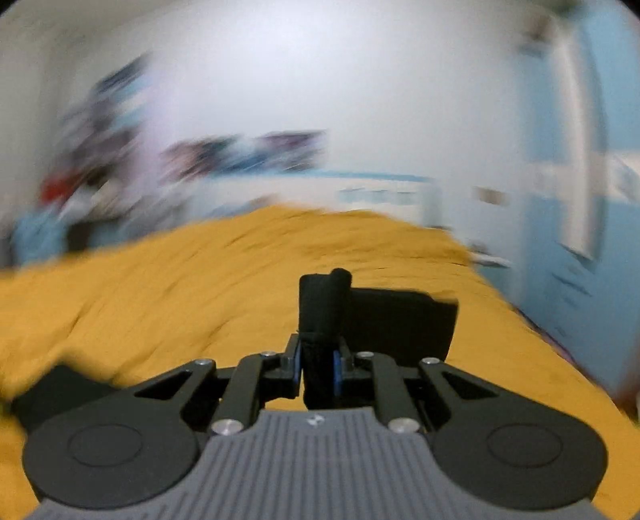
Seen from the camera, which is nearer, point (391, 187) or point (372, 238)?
point (372, 238)

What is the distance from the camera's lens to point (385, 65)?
66.70 inches

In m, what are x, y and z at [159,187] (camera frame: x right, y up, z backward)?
(-1.262, 0.582, -2.084)

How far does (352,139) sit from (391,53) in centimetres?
71.6

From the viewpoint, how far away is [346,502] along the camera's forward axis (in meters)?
0.038

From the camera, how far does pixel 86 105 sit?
1.830 meters

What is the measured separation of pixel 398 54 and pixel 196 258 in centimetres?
182.6

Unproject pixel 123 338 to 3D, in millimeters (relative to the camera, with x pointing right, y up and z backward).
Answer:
(-327, -128, -411)

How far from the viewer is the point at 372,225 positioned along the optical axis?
4.572 ft

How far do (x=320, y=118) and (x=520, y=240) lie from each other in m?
1.605

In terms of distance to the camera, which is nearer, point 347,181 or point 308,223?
point 308,223

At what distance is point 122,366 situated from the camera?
32.9 centimetres

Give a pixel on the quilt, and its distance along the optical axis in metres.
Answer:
(160,287), 0.688 metres

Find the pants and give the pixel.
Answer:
(323, 317)

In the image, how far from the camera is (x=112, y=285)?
660 mm

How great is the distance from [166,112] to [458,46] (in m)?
2.257

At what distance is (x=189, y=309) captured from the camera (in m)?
0.562

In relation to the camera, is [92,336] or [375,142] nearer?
[92,336]

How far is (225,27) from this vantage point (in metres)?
1.761
